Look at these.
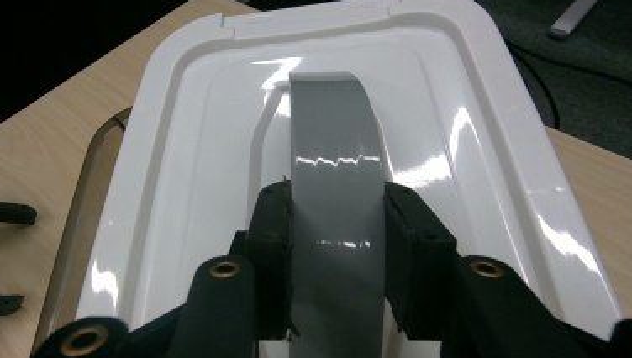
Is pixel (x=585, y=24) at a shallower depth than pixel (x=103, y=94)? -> Nope.
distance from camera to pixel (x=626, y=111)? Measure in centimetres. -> ~121.5 cm.
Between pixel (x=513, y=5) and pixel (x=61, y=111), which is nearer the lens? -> Pixel (x=61, y=111).
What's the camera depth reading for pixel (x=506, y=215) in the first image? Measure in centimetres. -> ~14.0 cm.
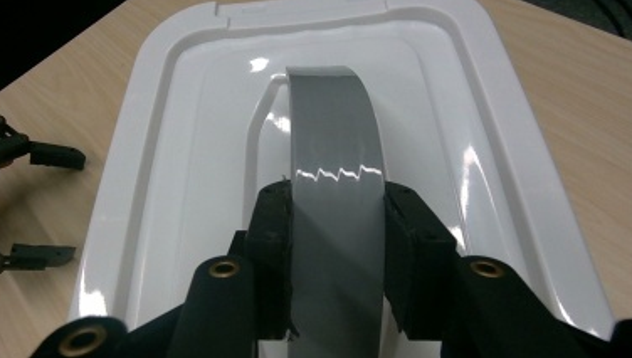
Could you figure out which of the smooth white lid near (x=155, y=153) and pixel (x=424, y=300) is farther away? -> The smooth white lid near (x=155, y=153).
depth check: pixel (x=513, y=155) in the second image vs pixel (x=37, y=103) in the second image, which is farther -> Pixel (x=37, y=103) in the second image.
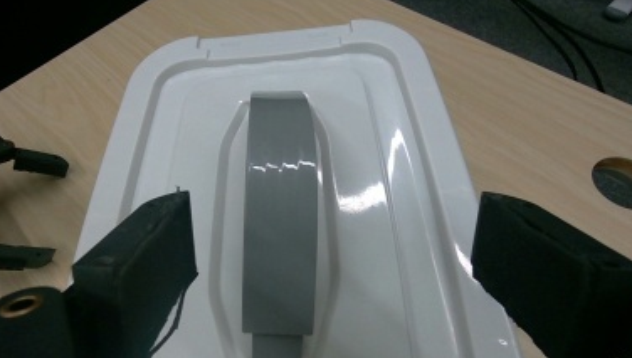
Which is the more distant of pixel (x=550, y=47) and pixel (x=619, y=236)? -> Pixel (x=550, y=47).
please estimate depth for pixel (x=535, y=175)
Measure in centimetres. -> ~31.0 cm.
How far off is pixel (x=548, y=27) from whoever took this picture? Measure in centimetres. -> ~133.0 cm.
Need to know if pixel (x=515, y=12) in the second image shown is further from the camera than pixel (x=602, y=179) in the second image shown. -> Yep.
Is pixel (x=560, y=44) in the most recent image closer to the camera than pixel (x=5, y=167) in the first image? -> Nope.
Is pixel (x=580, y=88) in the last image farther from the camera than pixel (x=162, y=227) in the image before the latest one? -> Yep.
